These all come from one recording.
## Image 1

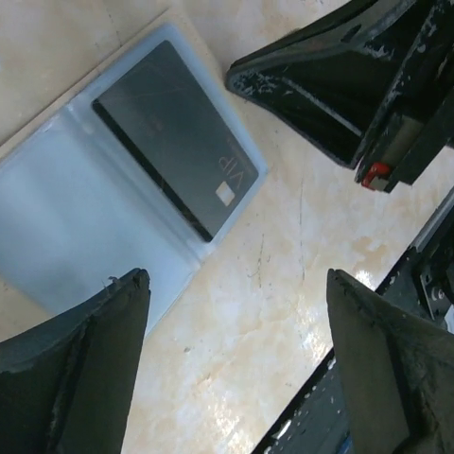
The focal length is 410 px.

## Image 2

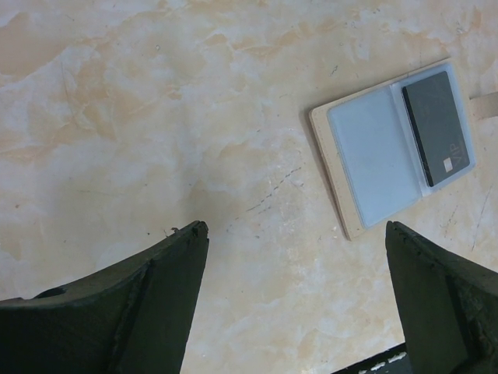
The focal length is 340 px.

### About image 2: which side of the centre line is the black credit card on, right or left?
right

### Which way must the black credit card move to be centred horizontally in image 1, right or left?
right

